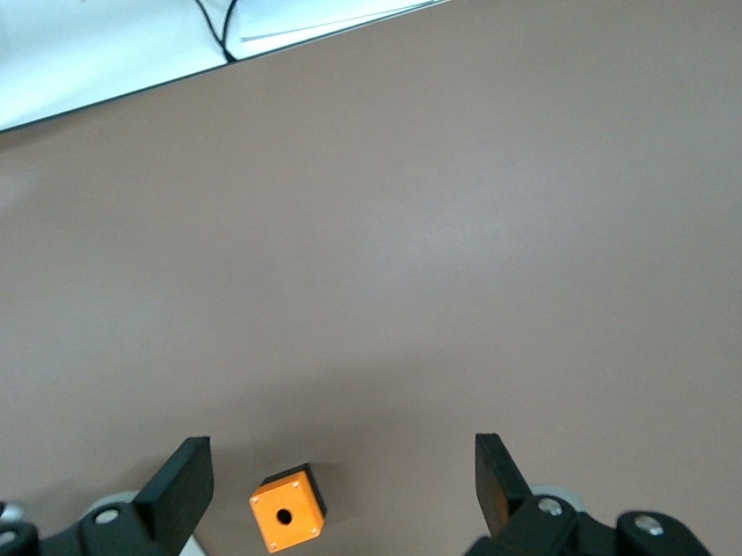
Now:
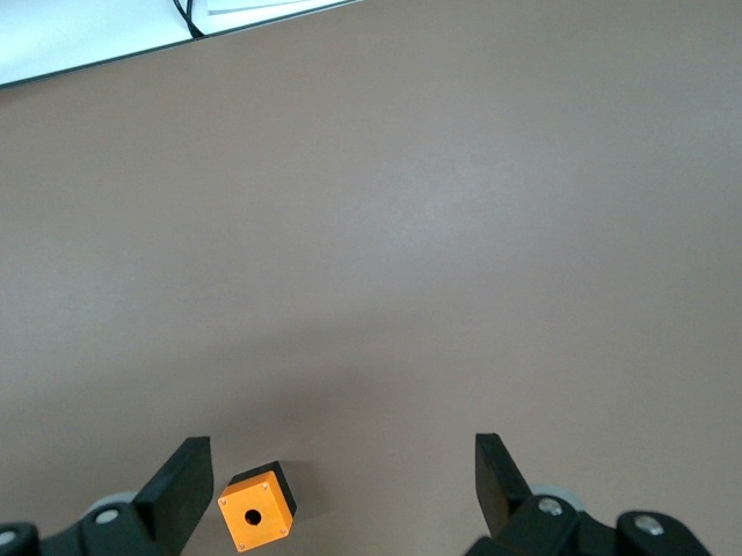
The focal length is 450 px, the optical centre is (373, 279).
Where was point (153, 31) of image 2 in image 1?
[191, 59]
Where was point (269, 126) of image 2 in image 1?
[297, 139]
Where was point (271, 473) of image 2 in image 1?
[302, 473]
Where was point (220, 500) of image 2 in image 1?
[252, 500]
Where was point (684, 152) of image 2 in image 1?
[706, 146]
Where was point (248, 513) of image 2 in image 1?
[279, 513]
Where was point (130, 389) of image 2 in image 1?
[167, 393]
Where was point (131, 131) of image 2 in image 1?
[171, 149]
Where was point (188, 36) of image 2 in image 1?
[222, 62]
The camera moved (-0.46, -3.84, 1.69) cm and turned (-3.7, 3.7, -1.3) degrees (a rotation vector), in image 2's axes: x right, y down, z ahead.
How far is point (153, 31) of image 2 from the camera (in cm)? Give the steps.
In image 1: (191, 59)
Lens distortion: small
Without the rotation = (191, 59) rotated by (3.7, -3.7, 1.3) degrees = (155, 10)
Disparity in y = 10 - 31 = -21 px
Pixels from centre = 10 - 279 = -269 px
Depth = (focal length · move down - pixels from centre · move ahead) / disparity = (450 · (-3.84) - (-269) · 1.69) / (-21) = (-1728 - (-454.61)) / (-21) = -1273.39 / (-21) = 60.6 cm
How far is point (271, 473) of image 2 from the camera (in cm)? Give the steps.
In image 1: (302, 473)
Lens distortion: small
Without the rotation = (302, 473) rotated by (3.7, -3.7, 1.3) degrees = (270, 440)
Disparity in y = 440 - 473 = -33 px
Pixels from centre = 440 - 279 = 161 px
Depth = (focal length · move down - pixels from centre · move ahead) / disparity = (450 · (-3.84) - 161 · 1.69) / (-33) = (-1728 - 272.09) / (-33) = -2000.09 / (-33) = 60.6 cm
